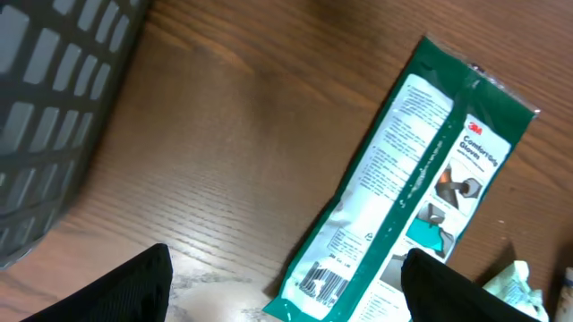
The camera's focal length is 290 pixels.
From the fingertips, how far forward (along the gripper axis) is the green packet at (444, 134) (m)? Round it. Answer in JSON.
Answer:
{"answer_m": 0.19}
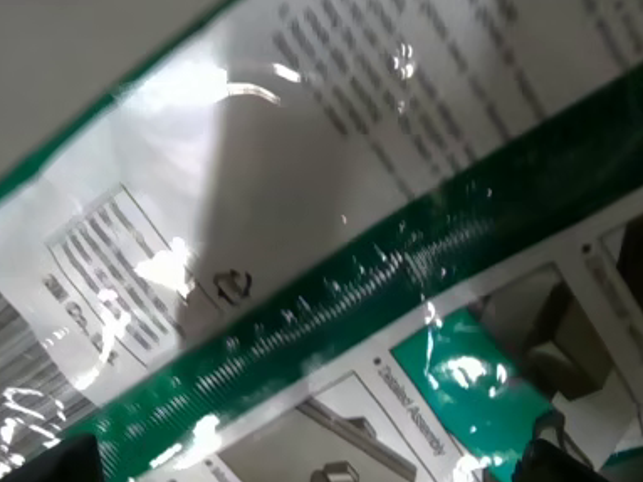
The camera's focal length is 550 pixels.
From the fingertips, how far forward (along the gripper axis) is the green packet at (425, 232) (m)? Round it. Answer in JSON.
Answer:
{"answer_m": 0.03}
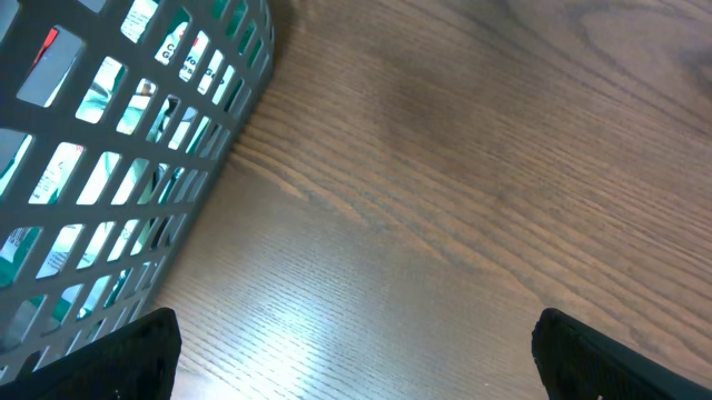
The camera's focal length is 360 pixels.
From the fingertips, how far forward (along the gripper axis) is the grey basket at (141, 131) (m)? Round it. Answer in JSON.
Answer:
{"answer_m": 0.11}
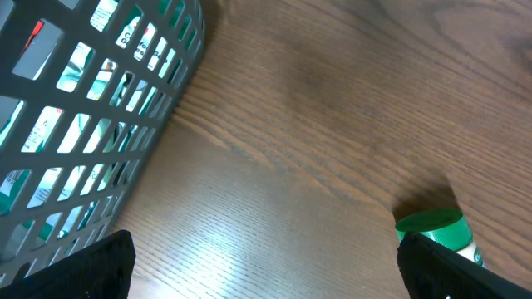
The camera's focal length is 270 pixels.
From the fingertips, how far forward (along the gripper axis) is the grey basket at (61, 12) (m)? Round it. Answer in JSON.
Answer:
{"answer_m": 0.07}
